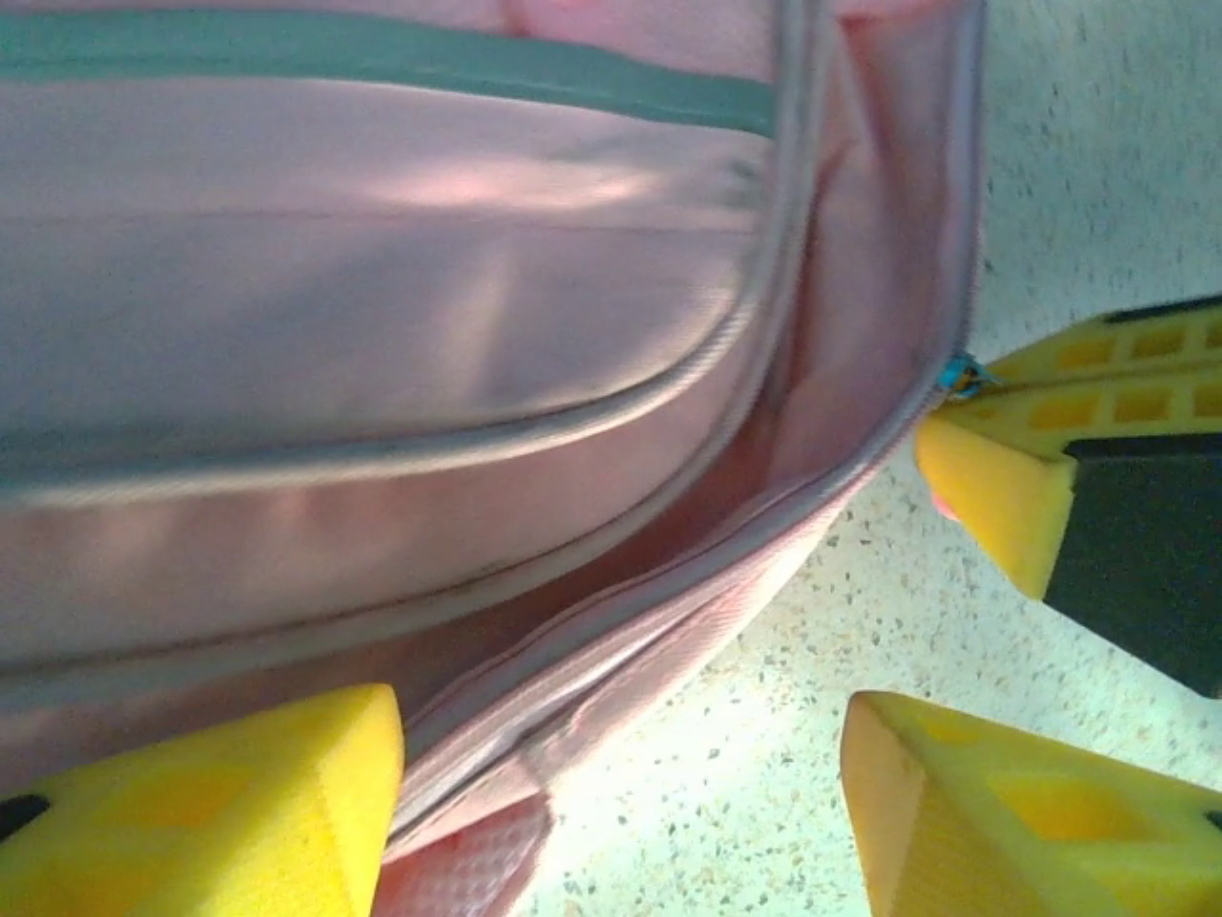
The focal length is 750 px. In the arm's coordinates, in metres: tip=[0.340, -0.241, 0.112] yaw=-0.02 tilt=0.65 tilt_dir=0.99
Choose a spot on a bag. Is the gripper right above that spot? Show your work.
Bag: pixel (461, 344)
Going straight down, the gripper lands at: (557, 682)
Error right in the picture ≈ -0.018 m
Error up in the picture ≈ 0.051 m
Picture right, in the arm's axes = (cos(yaw), sin(yaw)) = (cos(-0.02), sin(-0.02)) = (1.000, -0.020)
Picture up, in the arm's axes = (-sin(yaw), cos(yaw)) = (0.020, 1.000)
Move = error right * picture right + error up * picture up = -0.018 * (1.000, -0.020) + 0.051 * (0.020, 1.000) = (-0.017, 0.051) m
Target = tip + move = (0.340, -0.241) + (-0.017, 0.051) = (0.323, -0.190) m
Distance to move = sqrt((-0.017)^2 + 0.051^2) = 0.054 m
Lined up (within 0.02 m)? 0.054 >= 0.02, so no
